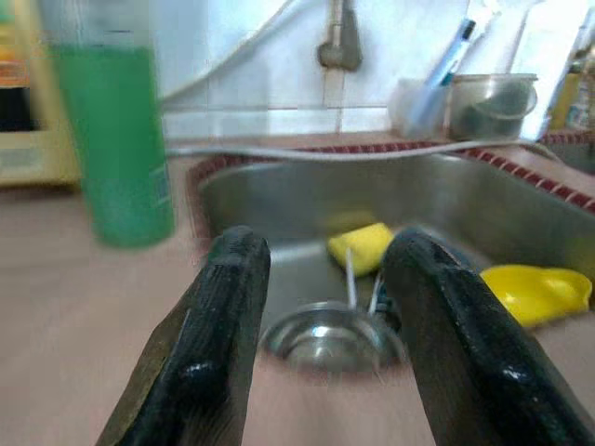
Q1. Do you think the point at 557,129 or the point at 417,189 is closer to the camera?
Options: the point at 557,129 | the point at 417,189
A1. the point at 417,189

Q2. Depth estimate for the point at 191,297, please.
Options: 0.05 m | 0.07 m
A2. 0.07 m

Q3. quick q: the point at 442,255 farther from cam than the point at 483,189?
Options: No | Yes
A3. No

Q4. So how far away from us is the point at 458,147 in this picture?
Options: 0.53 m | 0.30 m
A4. 0.53 m

